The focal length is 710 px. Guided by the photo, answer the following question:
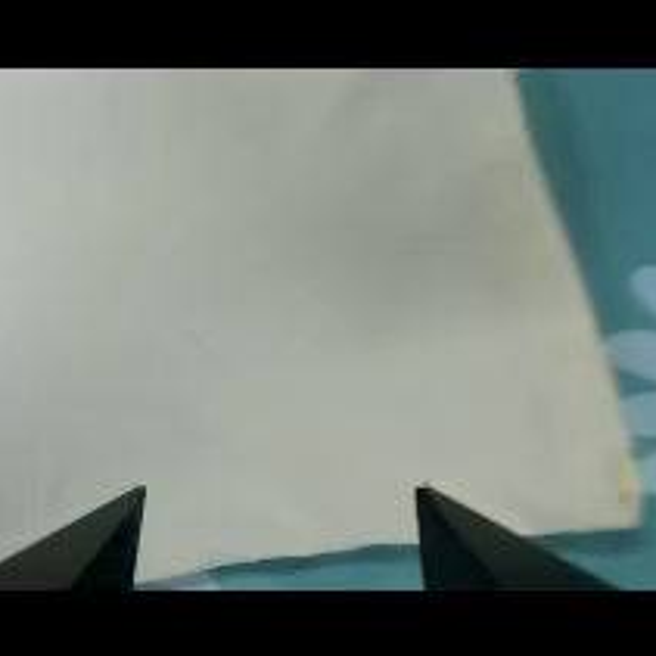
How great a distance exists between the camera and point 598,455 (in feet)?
0.756

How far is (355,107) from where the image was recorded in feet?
0.802

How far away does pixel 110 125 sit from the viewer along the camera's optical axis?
1.019 ft

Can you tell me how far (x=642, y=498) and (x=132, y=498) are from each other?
0.509ft

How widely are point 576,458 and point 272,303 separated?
0.413ft

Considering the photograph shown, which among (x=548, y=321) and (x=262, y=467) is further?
(x=262, y=467)

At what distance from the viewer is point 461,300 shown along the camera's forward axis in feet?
0.792

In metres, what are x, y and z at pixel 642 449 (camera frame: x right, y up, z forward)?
(0.095, -0.037, 0.223)

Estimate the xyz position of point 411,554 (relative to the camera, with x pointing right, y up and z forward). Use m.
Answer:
(0.033, -0.089, 0.279)

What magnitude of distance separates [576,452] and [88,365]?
0.241 meters

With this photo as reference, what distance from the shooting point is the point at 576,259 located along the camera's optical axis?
0.718 ft

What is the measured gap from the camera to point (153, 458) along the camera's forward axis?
1.157 ft

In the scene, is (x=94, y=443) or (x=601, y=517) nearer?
(x=601, y=517)

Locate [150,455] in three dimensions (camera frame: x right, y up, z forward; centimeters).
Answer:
(-9.0, -6.5, 35.3)

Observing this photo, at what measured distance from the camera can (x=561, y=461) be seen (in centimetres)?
23.8

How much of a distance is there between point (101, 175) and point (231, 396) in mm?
117

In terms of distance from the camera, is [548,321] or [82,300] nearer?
[548,321]

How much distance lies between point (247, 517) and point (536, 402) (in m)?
0.152

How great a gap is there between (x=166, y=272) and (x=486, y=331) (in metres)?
0.146

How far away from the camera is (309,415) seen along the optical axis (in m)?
0.291

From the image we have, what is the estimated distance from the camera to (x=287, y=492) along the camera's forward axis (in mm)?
309
